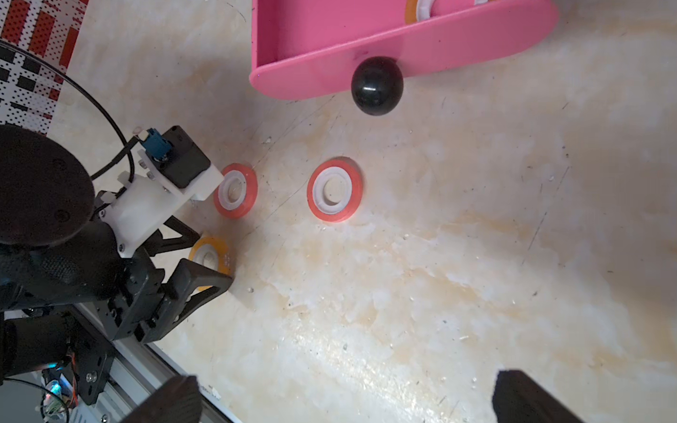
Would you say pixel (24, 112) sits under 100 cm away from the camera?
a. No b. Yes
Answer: b
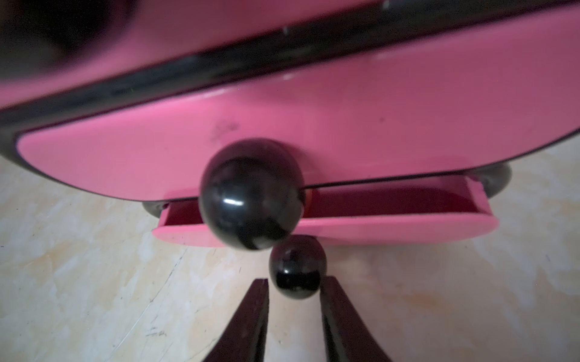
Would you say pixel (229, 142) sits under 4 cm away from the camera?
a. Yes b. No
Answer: b
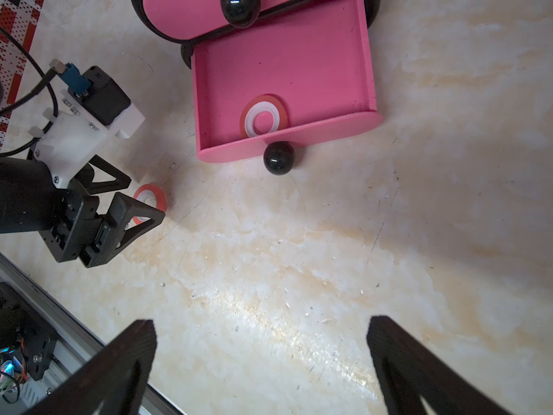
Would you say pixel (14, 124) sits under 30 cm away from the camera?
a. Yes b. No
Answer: b
